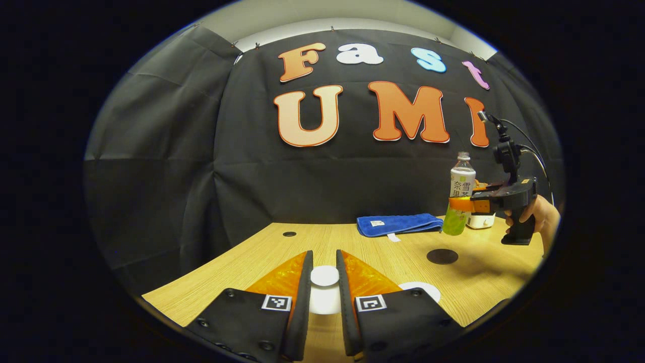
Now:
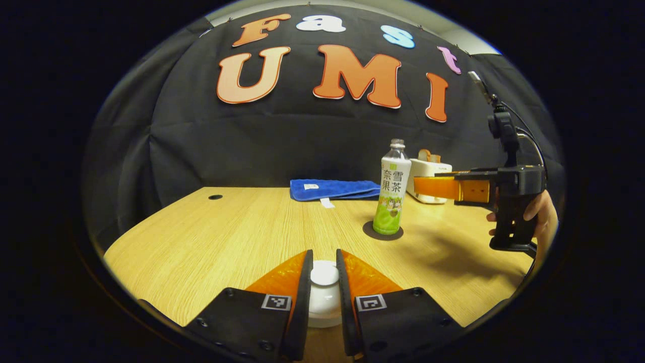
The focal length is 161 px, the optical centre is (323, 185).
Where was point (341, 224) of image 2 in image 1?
[409, 255]
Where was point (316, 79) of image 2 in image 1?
[374, 121]
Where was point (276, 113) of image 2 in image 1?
[342, 156]
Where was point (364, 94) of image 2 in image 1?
[417, 132]
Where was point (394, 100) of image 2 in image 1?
[444, 134]
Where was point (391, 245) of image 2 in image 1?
[449, 271]
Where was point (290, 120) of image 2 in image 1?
[356, 162]
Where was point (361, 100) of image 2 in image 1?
[415, 139]
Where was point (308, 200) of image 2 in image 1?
[376, 236]
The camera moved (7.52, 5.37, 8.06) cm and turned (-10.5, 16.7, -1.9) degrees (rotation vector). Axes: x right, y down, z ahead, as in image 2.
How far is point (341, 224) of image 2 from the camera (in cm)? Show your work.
In image 1: (409, 255)
Lens distortion: too large to triangulate
Depth by eye ≈ 36.8 cm
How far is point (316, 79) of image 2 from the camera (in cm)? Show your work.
In image 1: (374, 121)
Lens distortion: too large to triangulate
Depth by eye ≈ 49.3 cm
